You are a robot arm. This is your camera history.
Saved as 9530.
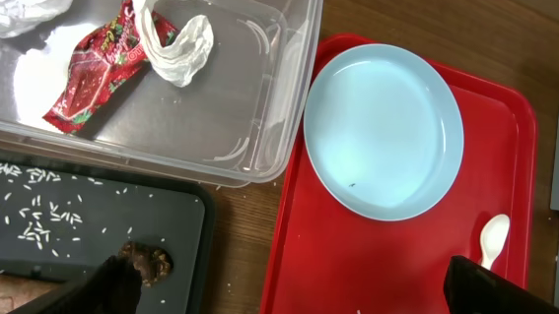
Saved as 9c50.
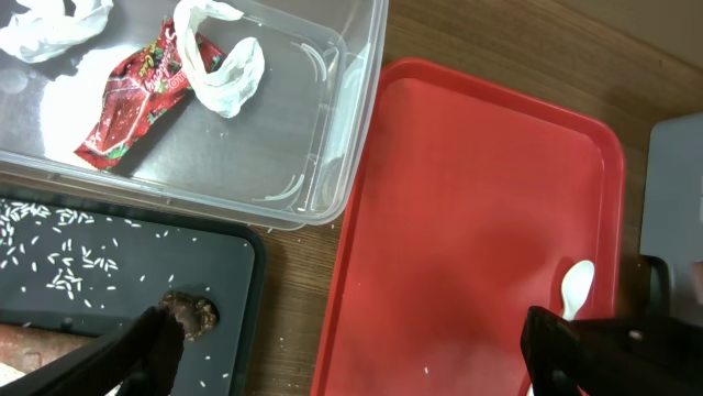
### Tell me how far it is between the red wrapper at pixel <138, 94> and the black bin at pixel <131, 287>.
14.7 centimeters

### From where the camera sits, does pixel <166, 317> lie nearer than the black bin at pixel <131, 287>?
Yes

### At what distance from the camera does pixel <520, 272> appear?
35.8 centimeters

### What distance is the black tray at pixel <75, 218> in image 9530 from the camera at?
27.5 centimeters

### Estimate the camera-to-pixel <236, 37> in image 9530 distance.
32.2 centimeters

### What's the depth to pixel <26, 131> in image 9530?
24.8 centimeters

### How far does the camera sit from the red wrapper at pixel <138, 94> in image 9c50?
26.9 centimeters

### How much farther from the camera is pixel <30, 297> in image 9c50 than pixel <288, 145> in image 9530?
3.5 centimeters

